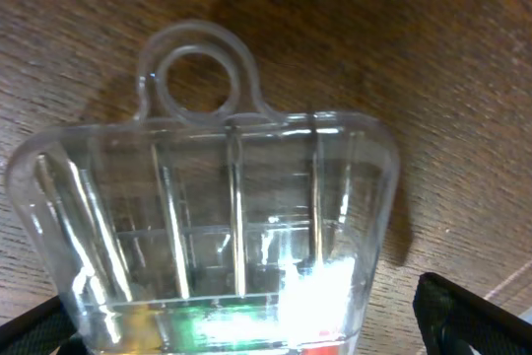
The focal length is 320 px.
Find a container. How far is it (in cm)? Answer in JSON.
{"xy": [202, 215], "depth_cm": 7.9}
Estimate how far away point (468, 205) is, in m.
0.090
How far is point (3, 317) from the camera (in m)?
0.100
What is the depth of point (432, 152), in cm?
8.0
